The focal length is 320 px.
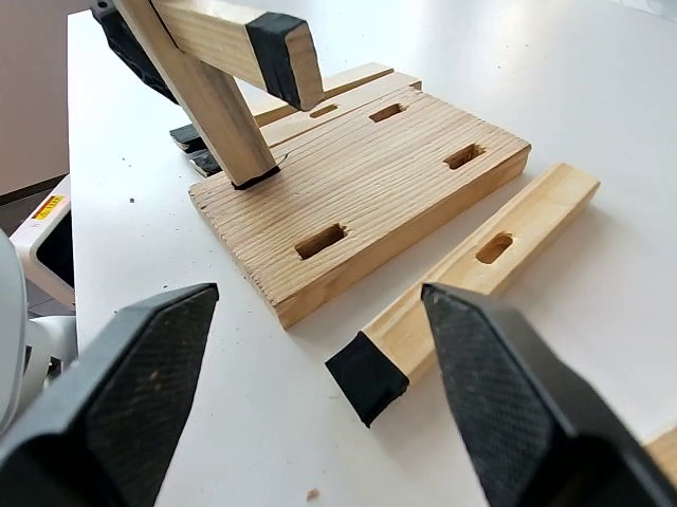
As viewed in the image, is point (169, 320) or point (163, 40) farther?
point (163, 40)

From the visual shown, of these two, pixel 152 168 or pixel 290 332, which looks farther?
pixel 152 168

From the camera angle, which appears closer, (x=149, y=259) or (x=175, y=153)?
(x=149, y=259)

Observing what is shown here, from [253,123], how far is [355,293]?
0.13m

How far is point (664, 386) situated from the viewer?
145 mm

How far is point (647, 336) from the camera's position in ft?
0.52

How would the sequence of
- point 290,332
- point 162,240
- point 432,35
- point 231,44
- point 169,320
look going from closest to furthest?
point 169,320, point 231,44, point 290,332, point 162,240, point 432,35

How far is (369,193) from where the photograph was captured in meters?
0.21

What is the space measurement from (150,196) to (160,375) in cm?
24.9

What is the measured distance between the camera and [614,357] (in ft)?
0.51

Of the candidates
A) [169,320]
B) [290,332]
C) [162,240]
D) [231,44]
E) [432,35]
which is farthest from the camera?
[432,35]

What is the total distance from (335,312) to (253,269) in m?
0.05

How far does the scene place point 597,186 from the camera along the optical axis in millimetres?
200

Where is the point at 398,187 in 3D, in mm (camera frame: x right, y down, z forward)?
(44, -56, 210)

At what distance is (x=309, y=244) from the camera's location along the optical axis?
7.68 inches

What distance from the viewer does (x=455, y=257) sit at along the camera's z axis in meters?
0.18

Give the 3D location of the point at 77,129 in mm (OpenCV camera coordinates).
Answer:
(-278, -158, 352)

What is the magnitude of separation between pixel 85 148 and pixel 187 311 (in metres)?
0.35

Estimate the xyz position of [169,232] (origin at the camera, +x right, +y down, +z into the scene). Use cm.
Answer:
(-12.2, -3.0, 24.4)

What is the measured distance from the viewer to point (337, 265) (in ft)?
0.59

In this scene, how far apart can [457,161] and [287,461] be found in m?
0.21

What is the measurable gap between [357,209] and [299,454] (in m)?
0.14

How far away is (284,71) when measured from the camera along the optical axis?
12.3 centimetres
